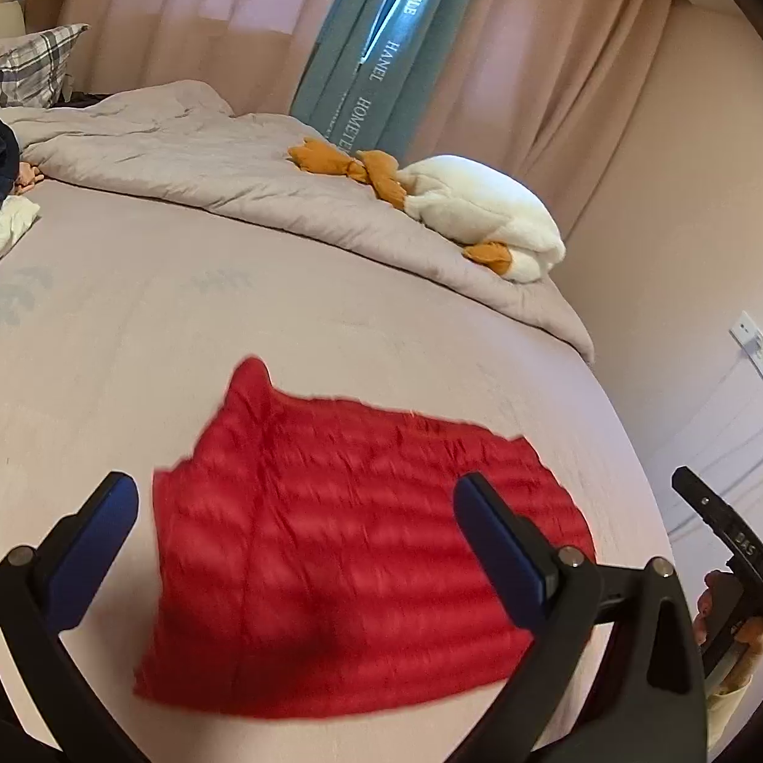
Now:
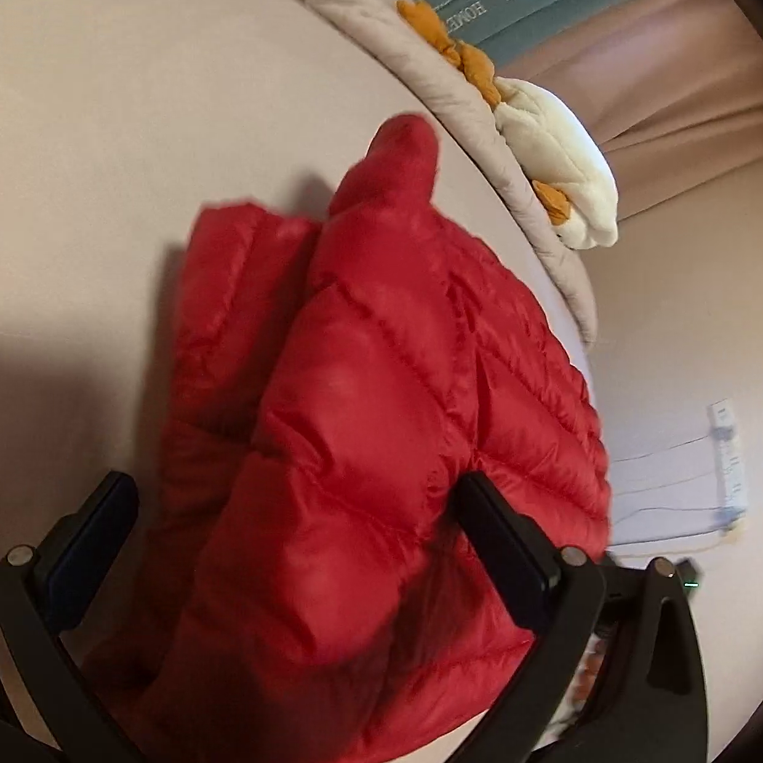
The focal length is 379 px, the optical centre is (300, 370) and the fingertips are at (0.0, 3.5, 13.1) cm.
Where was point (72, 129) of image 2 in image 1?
[88, 434]
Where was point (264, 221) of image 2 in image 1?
[188, 469]
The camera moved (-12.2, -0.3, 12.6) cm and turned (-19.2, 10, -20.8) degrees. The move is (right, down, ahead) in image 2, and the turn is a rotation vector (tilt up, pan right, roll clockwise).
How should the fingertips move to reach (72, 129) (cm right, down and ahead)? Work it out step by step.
In image 1: (88, 434)
Lens distortion: too large to triangulate
Depth ≈ 12.2 cm
Right of the camera ≈ -10.3 cm
Down from the camera ≈ -10.9 cm
Offset = (right, down, depth) − fingertips = (-10.3, -10.9, 12.2) − (0.0, 3.5, 13.1) = (-10.3, -14.4, -0.9) cm
Would the fingertips close on that exact spot? no
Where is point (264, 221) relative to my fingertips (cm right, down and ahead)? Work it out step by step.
In image 1: (188, 469)
Lens distortion: too large to triangulate
Depth ≈ 12.3 cm
Right of the camera ≈ -1.2 cm
Down from the camera ≈ -5.1 cm
Offset = (right, down, depth) − fingertips = (-1.2, -5.1, 12.3) − (0.0, 3.5, 13.1) = (-1.2, -8.6, -0.8) cm
Would the fingertips close on that exact spot? no
